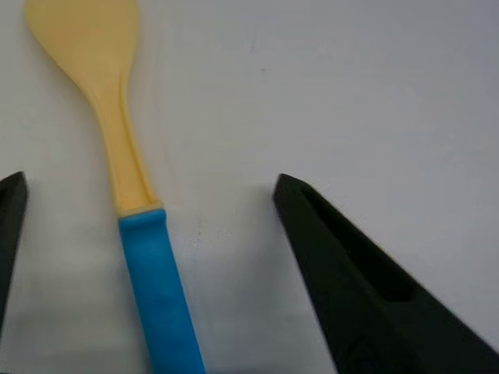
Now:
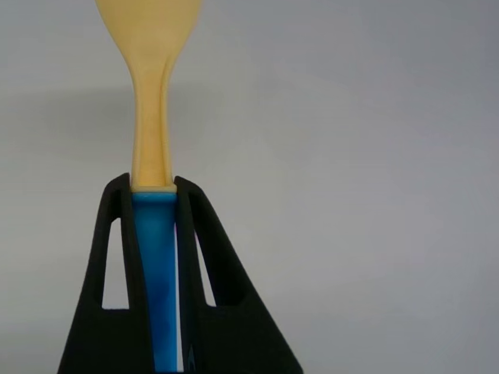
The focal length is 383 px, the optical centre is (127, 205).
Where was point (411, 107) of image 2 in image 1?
out of view
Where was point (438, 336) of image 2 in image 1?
out of view
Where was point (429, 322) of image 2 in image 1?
out of view
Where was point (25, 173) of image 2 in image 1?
out of view
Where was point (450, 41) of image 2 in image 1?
out of view
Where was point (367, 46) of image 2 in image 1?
out of view
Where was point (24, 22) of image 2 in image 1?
out of view
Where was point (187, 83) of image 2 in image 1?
out of view
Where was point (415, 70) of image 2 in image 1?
out of view
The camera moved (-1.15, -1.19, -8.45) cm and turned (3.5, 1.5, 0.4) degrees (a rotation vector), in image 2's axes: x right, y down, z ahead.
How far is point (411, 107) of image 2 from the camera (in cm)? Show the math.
Same point in image 1: out of view, so can't triangulate
Estimated depth ~ 25.0 cm
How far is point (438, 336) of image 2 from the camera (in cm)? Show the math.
Same point in image 1: out of view, so can't triangulate
Estimated depth ~ 20.6 cm
